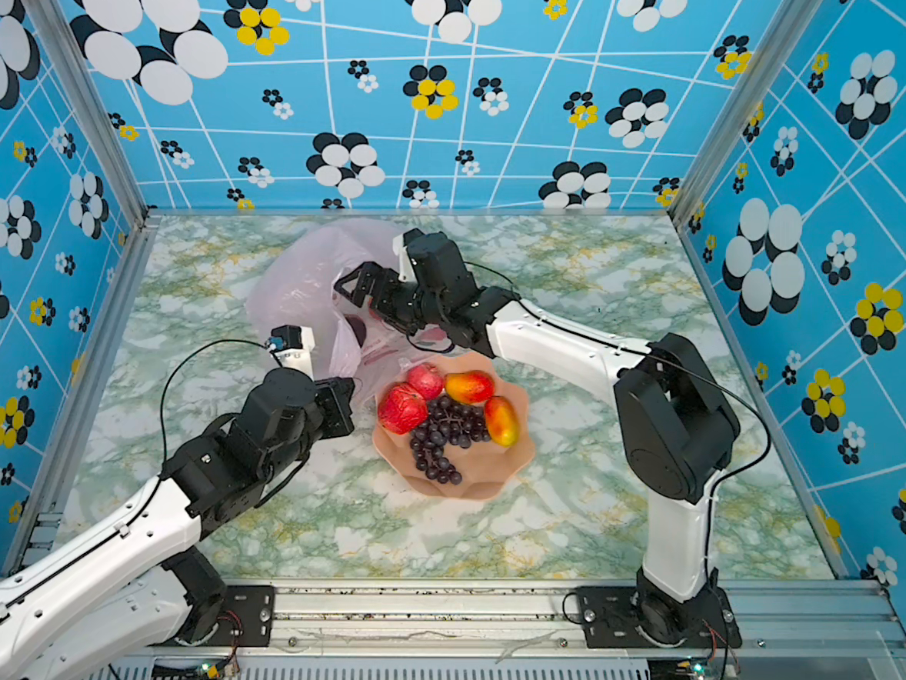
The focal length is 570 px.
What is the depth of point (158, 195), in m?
1.242
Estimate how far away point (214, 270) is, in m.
1.136
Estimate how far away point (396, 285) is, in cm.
81.9
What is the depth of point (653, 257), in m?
1.154
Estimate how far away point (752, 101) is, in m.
1.008
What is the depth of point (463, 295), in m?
0.729
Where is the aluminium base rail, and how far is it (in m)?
(410, 643), 0.737 m
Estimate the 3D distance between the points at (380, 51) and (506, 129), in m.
0.301
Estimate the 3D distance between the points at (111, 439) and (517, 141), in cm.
91.4
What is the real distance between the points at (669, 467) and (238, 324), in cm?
75.6
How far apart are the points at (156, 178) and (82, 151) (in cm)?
16.7
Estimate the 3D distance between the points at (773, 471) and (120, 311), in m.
1.153
